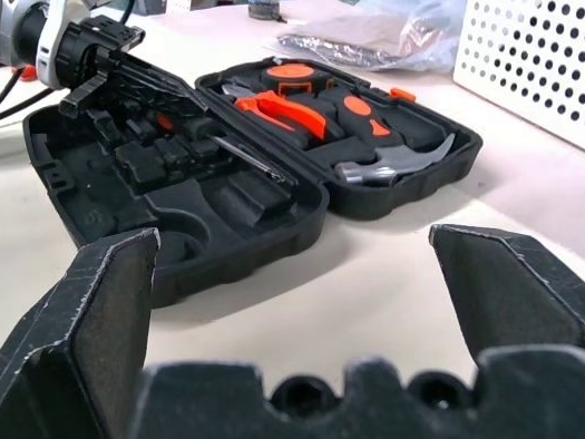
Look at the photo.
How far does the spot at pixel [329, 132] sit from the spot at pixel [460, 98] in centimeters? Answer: around 20.7 cm
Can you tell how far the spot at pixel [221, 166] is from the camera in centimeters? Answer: around 31.0 cm
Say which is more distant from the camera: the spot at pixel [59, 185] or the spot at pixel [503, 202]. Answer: the spot at pixel [503, 202]
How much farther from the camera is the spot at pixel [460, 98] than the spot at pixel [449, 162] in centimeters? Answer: around 16.9 cm
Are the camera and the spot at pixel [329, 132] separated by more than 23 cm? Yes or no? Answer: yes
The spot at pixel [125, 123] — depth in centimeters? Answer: around 35.0 cm
